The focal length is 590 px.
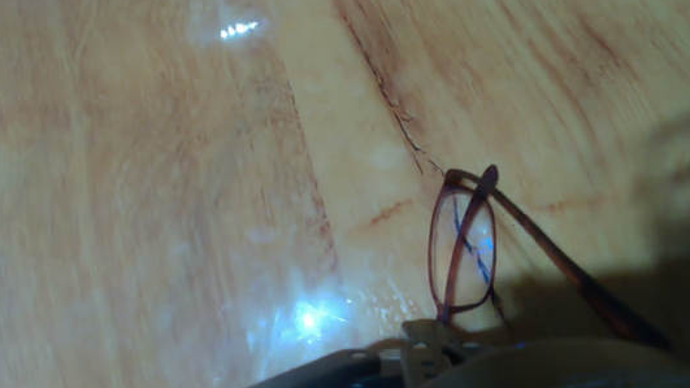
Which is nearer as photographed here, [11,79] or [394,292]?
[394,292]

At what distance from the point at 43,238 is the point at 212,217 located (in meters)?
0.080

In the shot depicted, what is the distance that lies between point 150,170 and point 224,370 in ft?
0.318

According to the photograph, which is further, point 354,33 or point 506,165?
point 354,33

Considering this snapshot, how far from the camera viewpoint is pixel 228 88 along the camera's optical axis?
0.902 ft

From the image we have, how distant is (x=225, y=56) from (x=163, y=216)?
8.1cm

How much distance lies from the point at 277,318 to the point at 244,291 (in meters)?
0.019

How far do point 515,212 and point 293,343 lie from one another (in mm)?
109

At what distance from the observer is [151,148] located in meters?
0.272

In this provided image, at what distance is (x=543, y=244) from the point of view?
246 mm

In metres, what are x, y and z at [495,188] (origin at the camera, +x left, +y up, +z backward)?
(-0.064, 0.002, -0.253)

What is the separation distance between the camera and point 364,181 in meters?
0.259

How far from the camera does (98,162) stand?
0.895 feet

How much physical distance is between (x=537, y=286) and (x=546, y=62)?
0.322ft

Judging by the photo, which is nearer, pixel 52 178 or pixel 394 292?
pixel 394 292

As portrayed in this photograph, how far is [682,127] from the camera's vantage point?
252 millimetres

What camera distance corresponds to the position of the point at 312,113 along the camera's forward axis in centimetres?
26.8

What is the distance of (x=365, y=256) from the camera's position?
0.252 meters

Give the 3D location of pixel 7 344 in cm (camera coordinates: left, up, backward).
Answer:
(15.1, -6.7, -25.8)

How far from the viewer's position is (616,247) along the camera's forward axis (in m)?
0.243

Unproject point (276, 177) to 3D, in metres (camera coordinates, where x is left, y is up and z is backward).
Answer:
(0.031, 0.008, -0.263)
